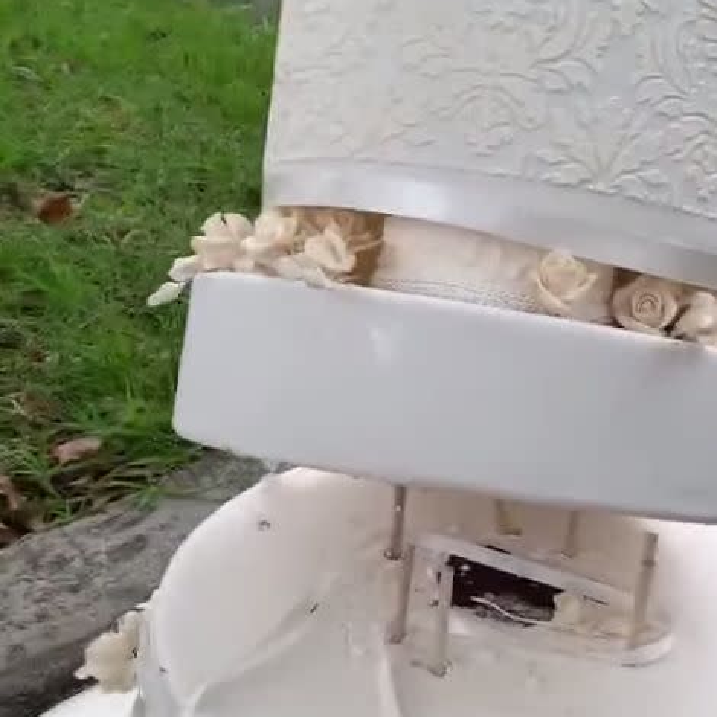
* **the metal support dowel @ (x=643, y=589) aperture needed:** 0.7 cm
